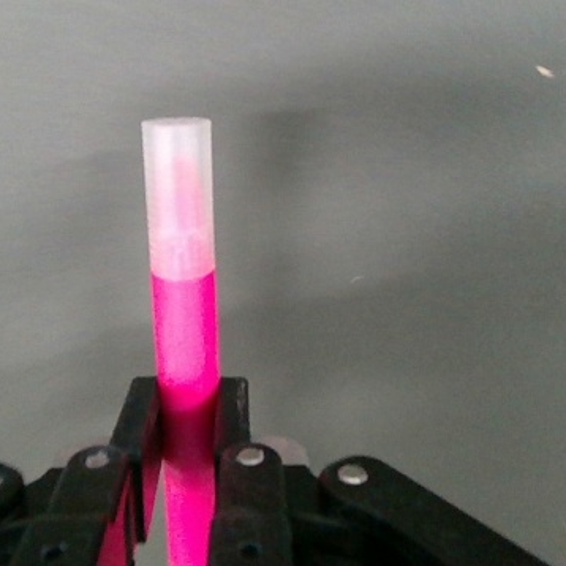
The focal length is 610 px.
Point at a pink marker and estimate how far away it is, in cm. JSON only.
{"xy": [177, 143], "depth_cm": 13.6}
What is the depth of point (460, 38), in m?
0.186
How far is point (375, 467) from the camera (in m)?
0.112
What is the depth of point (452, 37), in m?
0.186
